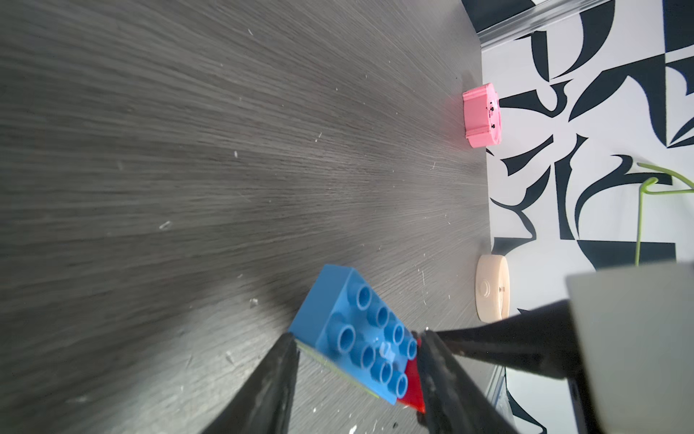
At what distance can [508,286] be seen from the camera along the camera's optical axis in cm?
49.5

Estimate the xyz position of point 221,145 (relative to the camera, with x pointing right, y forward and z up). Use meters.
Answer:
(-0.063, 0.115, 0.028)

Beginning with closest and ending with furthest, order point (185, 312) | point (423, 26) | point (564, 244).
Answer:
point (185, 312) < point (423, 26) < point (564, 244)

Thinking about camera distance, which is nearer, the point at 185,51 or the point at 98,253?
the point at 98,253

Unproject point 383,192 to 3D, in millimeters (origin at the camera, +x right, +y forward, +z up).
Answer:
(28, 225, 14)

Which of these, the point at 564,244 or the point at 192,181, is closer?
the point at 192,181

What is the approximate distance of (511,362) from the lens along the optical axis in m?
0.135

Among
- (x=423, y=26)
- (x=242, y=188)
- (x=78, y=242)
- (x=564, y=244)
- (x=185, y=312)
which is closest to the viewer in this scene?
(x=78, y=242)

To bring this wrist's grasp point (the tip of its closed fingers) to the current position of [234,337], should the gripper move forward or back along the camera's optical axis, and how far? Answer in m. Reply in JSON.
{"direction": "forward", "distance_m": 0.021}

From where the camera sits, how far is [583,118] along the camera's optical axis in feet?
1.703

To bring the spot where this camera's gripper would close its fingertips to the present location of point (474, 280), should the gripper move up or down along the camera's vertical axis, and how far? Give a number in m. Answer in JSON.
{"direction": "down", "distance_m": 0.074}

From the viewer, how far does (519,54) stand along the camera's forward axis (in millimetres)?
591

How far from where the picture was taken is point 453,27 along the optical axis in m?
0.423

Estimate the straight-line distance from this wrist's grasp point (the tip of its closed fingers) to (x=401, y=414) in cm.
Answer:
19.5

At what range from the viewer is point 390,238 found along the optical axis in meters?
0.230

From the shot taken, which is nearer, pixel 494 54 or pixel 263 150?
pixel 263 150

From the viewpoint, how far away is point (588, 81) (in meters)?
0.514

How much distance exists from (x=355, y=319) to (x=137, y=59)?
124mm

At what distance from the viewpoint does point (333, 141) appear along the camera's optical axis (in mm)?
175

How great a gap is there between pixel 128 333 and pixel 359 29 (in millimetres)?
236

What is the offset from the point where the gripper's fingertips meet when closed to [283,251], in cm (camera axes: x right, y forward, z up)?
(-4.0, 4.4, 2.8)

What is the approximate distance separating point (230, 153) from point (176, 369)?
0.089m

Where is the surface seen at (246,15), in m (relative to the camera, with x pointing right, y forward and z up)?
(-0.057, 0.128, 0.096)

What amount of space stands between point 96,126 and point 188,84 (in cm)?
3.7

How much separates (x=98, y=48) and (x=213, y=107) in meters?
0.038

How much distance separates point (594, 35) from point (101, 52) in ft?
2.581

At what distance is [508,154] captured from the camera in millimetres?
606
